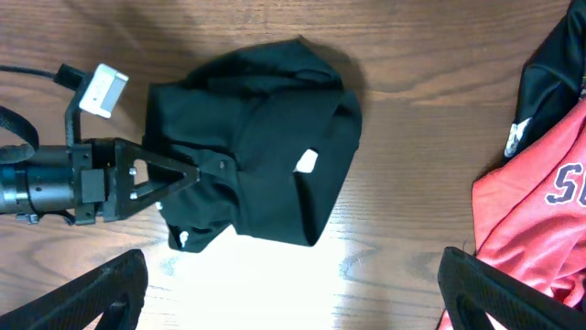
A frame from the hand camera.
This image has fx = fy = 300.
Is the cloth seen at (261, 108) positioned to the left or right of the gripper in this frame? Left.
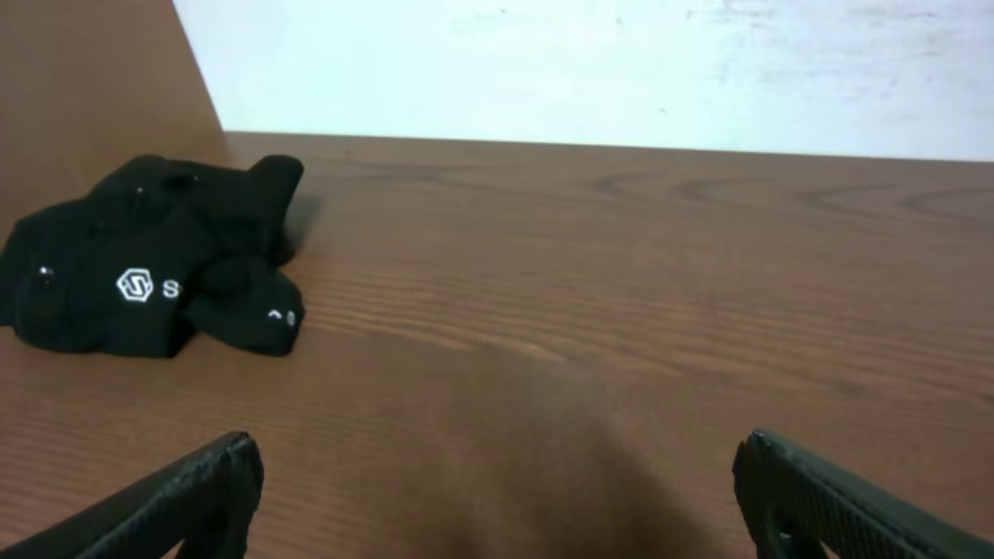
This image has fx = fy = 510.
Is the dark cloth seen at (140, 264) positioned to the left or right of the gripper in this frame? Left.
